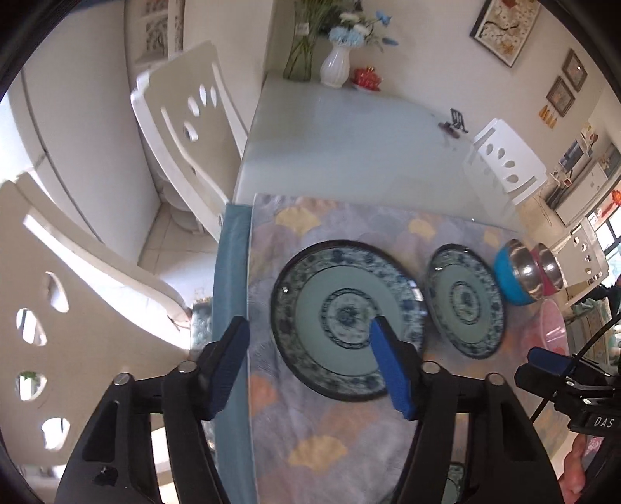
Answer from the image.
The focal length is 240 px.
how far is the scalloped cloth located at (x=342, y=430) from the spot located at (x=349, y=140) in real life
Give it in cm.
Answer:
Roughly 48.7 cm.
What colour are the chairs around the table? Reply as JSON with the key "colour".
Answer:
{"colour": "white"}
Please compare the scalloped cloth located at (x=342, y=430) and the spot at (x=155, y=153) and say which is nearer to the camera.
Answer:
The scalloped cloth located at (x=342, y=430).
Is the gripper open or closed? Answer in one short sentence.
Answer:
The gripper is open.
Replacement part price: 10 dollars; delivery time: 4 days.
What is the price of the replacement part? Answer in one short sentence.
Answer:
The replacement part costs 10 dollars.
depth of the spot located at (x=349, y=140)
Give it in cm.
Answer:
Roughly 44.3 cm.
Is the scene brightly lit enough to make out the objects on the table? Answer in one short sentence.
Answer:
Yes, the scene is lit well enough to make out the objects on the table.
